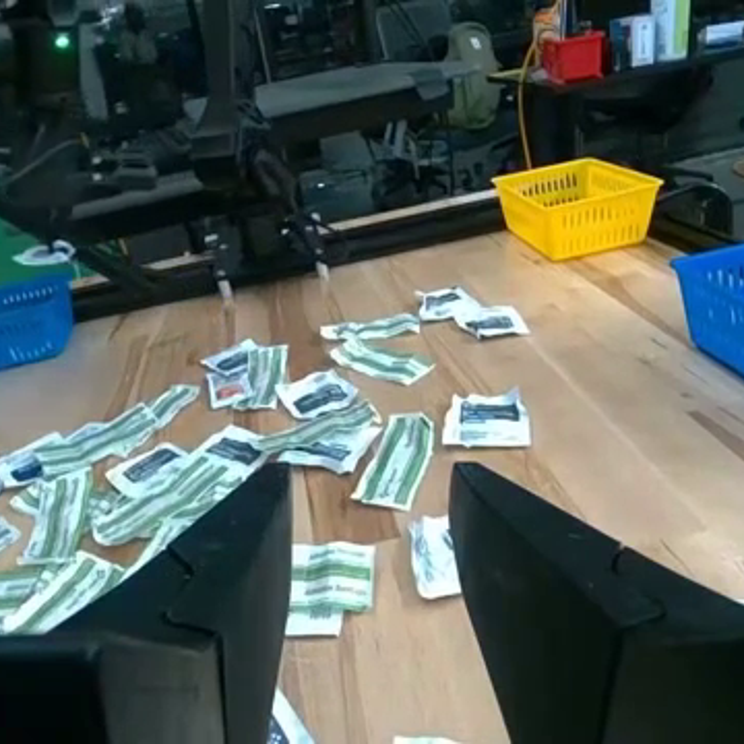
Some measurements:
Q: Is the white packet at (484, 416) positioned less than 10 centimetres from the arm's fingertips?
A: no
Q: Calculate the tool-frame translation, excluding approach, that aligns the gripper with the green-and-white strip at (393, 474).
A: right 3.4 centimetres, down 13.0 centimetres
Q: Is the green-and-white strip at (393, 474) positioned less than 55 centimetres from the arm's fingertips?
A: yes
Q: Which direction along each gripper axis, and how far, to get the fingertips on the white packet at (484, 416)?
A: right 9.4 centimetres, down 11.3 centimetres, forward 28.2 centimetres
